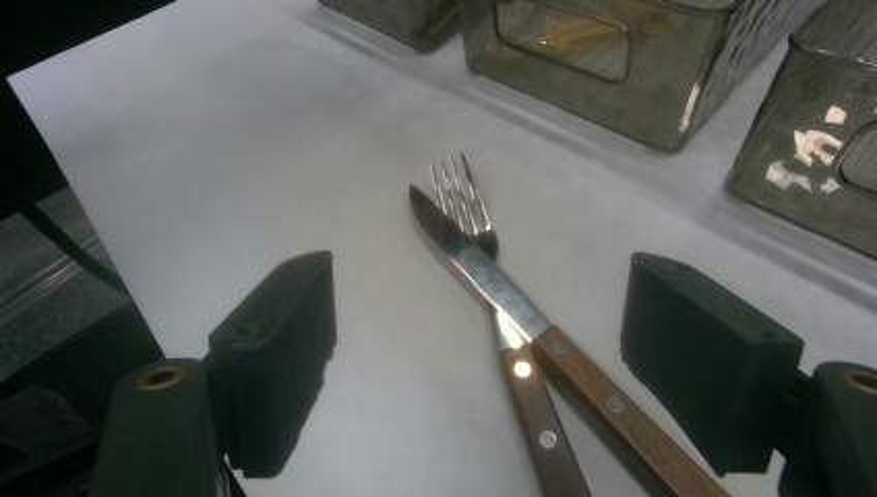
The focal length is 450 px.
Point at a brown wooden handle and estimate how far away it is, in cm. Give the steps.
Position in the image: (662, 458)
Endpoints: (613, 434), (639, 408)
Apparent size = sqrt((639 - 613)^2 + (434 - 408)^2) = 37 px
True size ≈ 1.3 cm
Distance = focal length * true size / apparent size = 450 * 1.3 / 37 = 15.8 cm
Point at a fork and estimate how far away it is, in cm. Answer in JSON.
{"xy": [458, 197], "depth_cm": 24.2}
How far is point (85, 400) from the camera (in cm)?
31.4
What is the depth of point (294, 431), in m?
0.08
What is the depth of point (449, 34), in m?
0.33
